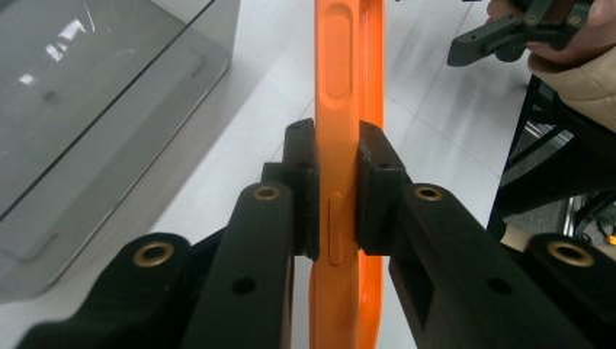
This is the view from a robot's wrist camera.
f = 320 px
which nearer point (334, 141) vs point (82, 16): Point (334, 141)
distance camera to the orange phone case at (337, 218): 3.7 inches
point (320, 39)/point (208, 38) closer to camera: Point (320, 39)
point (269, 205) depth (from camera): 2.9 inches
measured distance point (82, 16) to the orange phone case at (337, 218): 10.7 inches
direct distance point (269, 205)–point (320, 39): 2.1 inches
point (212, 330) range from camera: 1.7 inches
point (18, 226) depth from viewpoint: 4.8 inches
